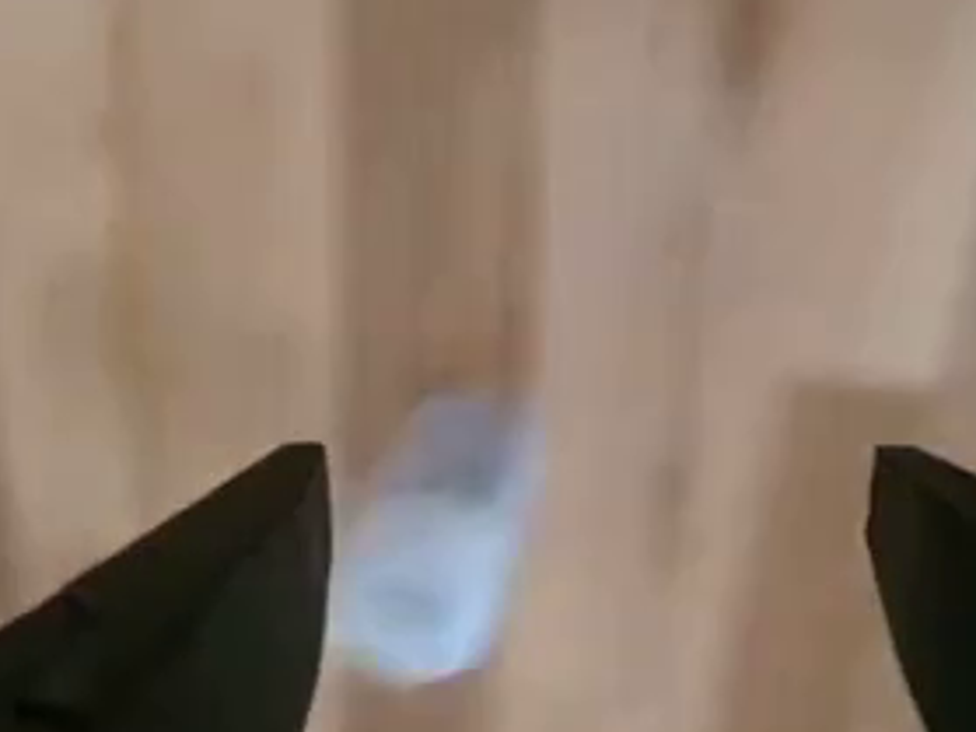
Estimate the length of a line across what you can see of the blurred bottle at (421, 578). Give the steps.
Physical span ≈ 6.6 cm
Endpoints: (394, 680), (472, 393)
Span in the image = √((472 - 394)² + (680 - 393)²) = 297 px
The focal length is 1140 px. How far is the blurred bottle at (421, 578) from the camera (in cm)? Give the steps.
Depth = focal length × physical span / span in the image = 1140 × 6.6 / 297 = 25.3 cm
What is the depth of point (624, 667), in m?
0.291
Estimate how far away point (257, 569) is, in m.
0.082
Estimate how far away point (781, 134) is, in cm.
23.2
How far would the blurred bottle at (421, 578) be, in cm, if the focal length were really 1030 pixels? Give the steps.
Depth = focal length × physical span / span in the image = 1030 × 6.6 / 297 = 22.9 cm
